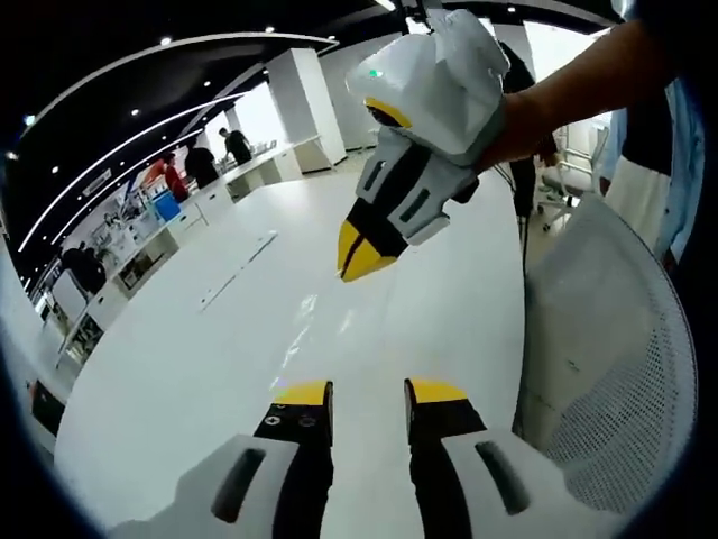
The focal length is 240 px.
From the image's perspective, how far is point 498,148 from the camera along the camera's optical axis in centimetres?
12.6

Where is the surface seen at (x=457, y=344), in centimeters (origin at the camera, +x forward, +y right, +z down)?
(26.2, 11.1, 8.8)

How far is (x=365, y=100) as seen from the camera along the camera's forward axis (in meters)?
0.099

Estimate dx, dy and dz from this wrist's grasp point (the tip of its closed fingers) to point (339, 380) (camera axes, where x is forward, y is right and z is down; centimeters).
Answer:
(13.9, -2.8, 8.1)

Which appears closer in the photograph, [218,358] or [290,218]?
[218,358]

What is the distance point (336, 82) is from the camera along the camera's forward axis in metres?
3.716

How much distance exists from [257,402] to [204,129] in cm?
757.4

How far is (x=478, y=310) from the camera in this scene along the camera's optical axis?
290mm

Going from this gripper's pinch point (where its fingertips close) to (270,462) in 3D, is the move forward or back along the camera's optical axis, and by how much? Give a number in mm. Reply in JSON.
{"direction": "back", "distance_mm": 78}

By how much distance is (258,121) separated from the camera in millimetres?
4404

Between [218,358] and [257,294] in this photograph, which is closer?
[218,358]

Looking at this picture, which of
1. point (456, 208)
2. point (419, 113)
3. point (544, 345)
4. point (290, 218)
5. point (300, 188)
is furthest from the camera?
point (300, 188)

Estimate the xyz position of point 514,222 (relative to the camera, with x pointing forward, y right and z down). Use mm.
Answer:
(415, 308, -98)

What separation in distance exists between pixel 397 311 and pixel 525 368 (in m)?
0.192

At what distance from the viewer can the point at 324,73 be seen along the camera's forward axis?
11.921 feet

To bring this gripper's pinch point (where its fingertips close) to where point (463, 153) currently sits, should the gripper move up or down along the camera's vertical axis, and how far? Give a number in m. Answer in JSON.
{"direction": "up", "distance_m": 0.113}

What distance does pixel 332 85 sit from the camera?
12.407 feet

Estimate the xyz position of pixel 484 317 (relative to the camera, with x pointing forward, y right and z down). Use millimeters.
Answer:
(279, 155, 61)

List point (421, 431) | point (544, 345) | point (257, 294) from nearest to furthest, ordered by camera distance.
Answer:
point (421, 431), point (544, 345), point (257, 294)

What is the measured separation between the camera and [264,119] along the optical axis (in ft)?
14.190

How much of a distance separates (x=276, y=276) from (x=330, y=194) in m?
0.396

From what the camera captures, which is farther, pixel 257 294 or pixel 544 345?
pixel 257 294

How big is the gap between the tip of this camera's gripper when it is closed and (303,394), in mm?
42

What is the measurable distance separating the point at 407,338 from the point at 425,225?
0.590 ft

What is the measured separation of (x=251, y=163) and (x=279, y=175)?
0.492m

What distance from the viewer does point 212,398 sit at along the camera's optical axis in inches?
10.35

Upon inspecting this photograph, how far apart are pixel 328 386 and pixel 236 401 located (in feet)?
0.852
